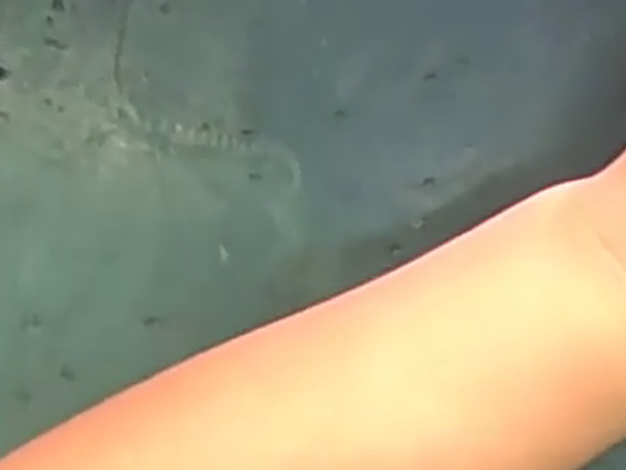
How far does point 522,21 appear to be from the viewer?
0.919 feet

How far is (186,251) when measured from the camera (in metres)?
0.286

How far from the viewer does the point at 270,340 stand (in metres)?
0.240

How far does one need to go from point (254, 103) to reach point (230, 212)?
0.097 ft

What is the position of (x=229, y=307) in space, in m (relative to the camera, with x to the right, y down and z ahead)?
(-0.022, 0.019, 0.289)

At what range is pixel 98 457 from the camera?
0.234m

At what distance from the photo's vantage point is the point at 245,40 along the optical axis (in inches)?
11.04

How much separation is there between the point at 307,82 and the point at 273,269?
0.165ft

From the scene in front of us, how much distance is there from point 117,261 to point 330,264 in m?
0.056

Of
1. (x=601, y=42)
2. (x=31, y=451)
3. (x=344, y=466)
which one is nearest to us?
(x=344, y=466)

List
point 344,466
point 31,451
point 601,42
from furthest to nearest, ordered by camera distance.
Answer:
point 601,42
point 31,451
point 344,466

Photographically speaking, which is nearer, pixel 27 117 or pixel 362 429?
pixel 362 429

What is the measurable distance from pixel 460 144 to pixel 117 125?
90 mm

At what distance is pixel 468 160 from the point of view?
0.284m

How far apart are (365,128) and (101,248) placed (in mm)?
76

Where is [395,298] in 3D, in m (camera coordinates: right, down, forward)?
(0.018, 0.014, 0.236)

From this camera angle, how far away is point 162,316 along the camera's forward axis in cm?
28.8

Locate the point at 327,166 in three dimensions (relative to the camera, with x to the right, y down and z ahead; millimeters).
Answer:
(4, -18, 285)

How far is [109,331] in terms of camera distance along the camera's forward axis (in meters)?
0.289

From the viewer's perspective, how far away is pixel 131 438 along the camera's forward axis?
0.234 m

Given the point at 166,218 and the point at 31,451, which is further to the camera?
the point at 166,218

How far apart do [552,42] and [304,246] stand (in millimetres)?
85

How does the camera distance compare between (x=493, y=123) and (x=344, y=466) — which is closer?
(x=344, y=466)
